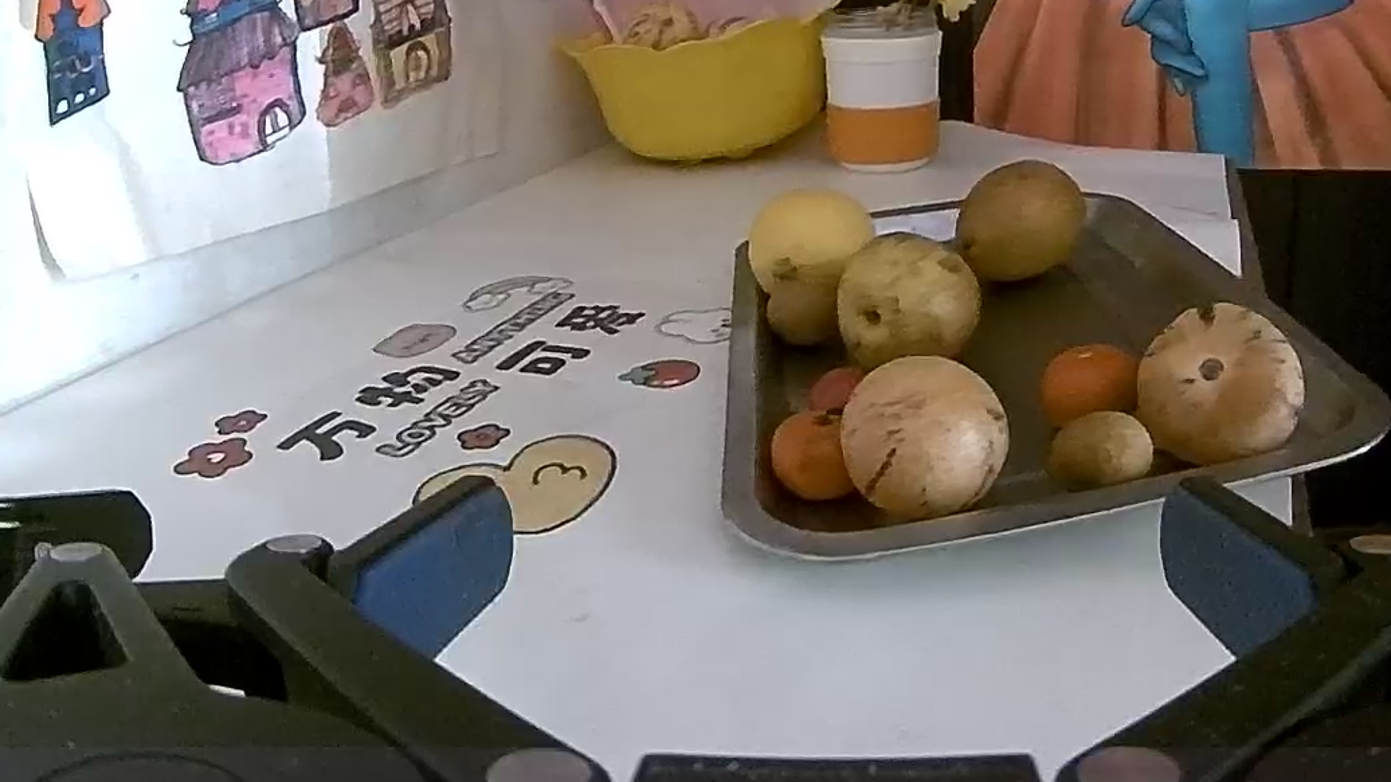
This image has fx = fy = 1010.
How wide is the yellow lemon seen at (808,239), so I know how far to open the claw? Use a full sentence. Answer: A gripper closing on the yellow lemon seen at (808,239) needs an opening of about 2.1 in.
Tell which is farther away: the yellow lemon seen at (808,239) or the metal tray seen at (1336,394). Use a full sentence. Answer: Measured from the camera, the farther of the yellow lemon seen at (808,239) and the metal tray seen at (1336,394) is the yellow lemon.
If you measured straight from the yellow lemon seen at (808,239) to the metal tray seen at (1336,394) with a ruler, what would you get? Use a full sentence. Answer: Between the yellow lemon seen at (808,239) and the metal tray seen at (1336,394), the distance is 8.8 in.
